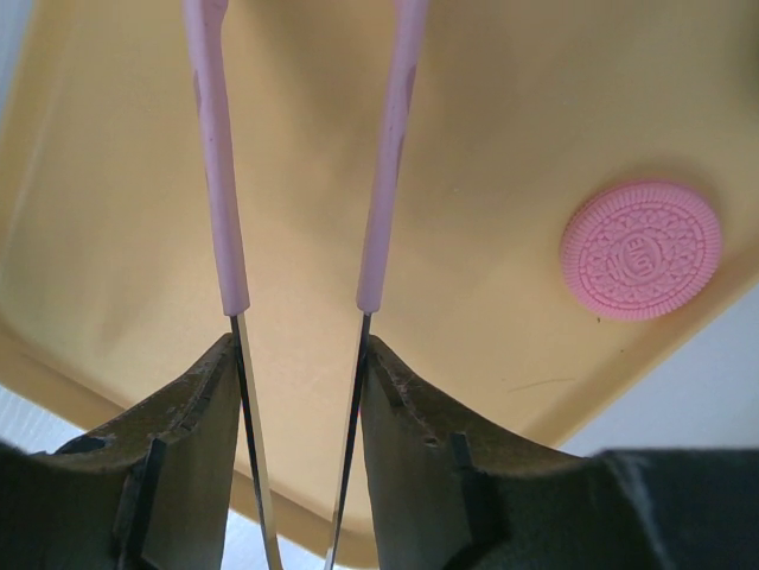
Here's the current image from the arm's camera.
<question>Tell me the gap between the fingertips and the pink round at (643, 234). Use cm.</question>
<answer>approx 11 centimetres</answer>
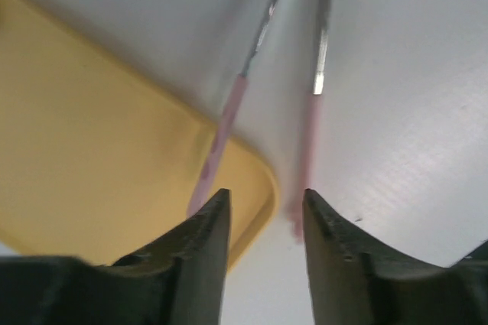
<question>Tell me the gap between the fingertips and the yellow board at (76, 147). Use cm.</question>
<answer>approx 18 centimetres</answer>
